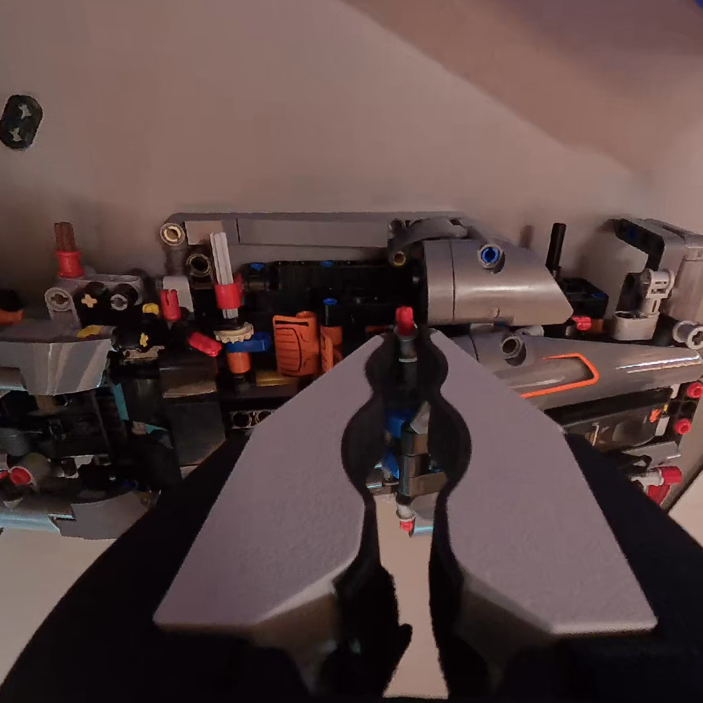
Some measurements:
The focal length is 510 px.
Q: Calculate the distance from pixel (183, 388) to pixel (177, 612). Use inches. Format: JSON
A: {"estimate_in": 4.0}
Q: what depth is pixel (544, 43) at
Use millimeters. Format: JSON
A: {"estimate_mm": 166}
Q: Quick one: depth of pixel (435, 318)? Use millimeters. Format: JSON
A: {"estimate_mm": 149}
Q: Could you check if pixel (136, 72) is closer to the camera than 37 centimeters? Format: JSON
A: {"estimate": true}
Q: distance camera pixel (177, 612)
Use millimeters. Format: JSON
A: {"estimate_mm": 65}
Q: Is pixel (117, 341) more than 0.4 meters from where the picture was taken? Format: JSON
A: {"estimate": false}
